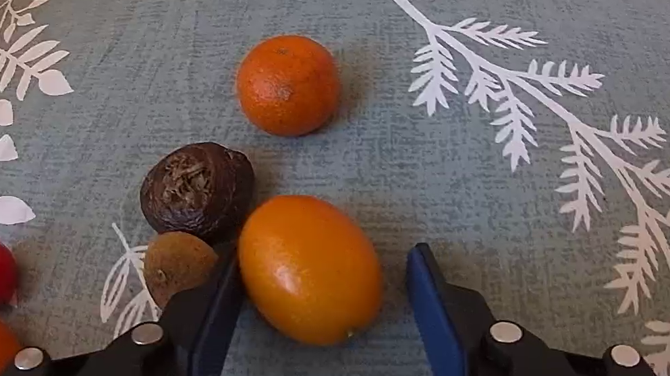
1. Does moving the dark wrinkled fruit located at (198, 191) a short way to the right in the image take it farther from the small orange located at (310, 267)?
no
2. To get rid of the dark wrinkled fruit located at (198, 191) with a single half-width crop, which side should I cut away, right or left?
left
